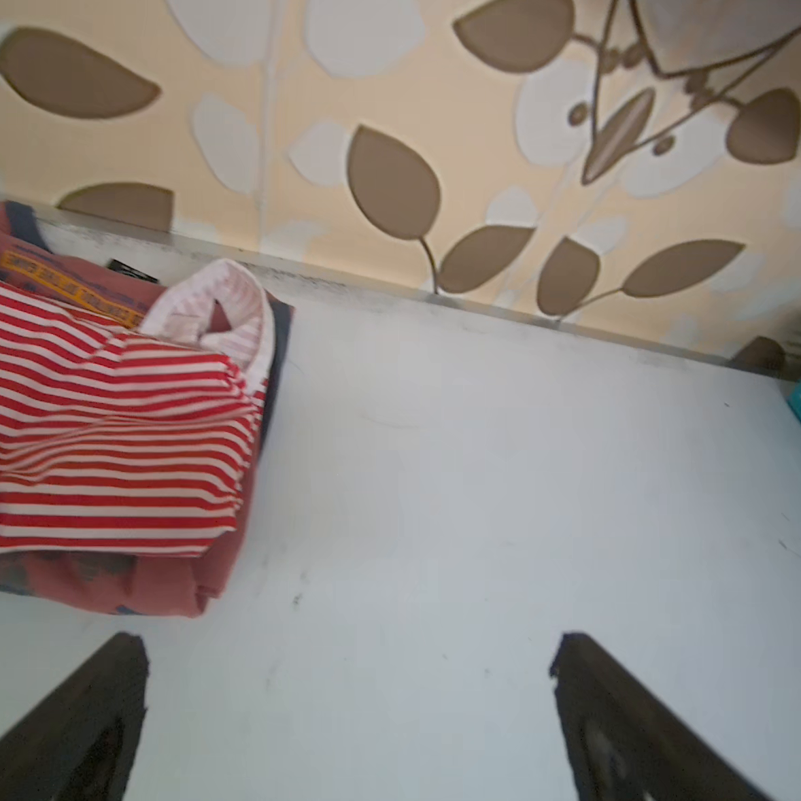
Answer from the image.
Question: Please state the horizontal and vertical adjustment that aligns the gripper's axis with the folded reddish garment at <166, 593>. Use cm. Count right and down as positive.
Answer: -9.4, 9.8

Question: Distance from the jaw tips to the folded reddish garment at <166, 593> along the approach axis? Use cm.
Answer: 10.2

